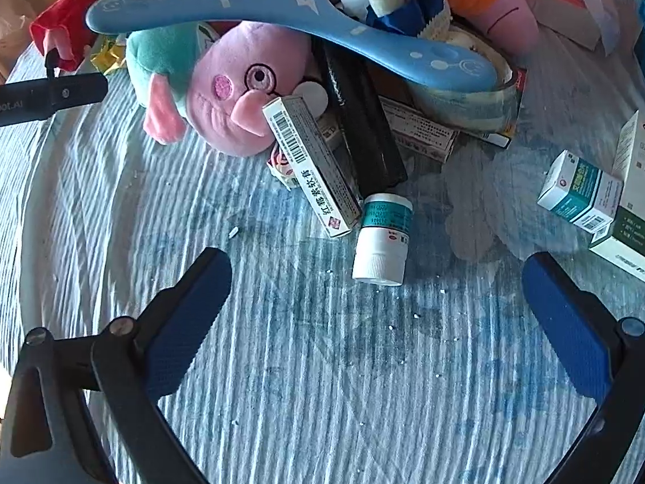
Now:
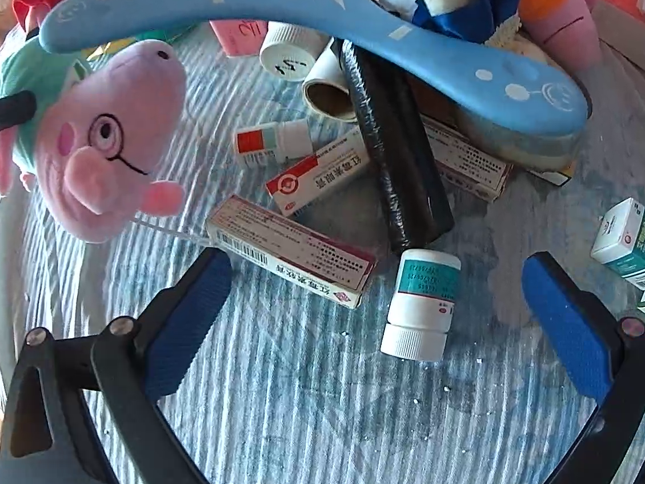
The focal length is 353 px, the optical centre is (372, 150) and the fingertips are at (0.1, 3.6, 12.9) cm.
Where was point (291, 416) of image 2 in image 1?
[287, 346]
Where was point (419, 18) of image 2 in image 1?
[370, 19]
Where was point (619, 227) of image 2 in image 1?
[555, 174]
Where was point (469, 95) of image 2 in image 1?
[406, 69]
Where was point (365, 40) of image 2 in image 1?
[332, 36]
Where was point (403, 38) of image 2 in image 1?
[359, 34]
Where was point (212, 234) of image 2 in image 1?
[222, 202]
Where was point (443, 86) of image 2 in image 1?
[386, 63]
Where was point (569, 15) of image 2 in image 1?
[505, 7]
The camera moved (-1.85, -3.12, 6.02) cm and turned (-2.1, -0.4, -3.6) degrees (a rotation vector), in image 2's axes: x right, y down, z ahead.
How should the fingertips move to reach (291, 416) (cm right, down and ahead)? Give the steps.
In image 1: (287, 346)
Lens distortion: too large to triangulate
Depth by eye ≈ 16.2 cm
Right of the camera ≈ -4.9 cm
Down from the camera ≈ 15.8 cm
Offset = (right, down, depth) - fingertips = (-4.9, 15.8, 16.2) - (0.1, 3.6, 12.9) = (-5.0, 12.2, 3.3) cm
If I closed now, would that point be between the fingertips? no
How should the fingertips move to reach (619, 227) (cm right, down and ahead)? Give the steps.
In image 1: (555, 174)
Lens distortion: too large to triangulate
Depth by eye ≈ 18.1 cm
Right of the camera ≈ 15.8 cm
Down from the camera ≈ 4.9 cm
Offset = (right, down, depth) - fingertips = (15.8, 4.9, 18.1) - (0.1, 3.6, 12.9) = (15.7, 1.3, 5.2) cm
If I closed now, would that point be between the fingertips? no
